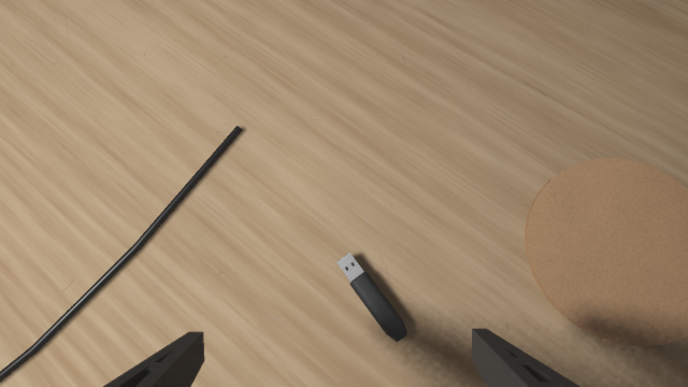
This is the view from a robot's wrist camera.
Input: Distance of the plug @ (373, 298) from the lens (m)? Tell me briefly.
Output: It's about 0.196 m away.
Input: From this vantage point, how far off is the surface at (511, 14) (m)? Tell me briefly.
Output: That's 0.252 m.
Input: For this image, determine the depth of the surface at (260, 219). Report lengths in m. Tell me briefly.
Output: It's 0.223 m away.
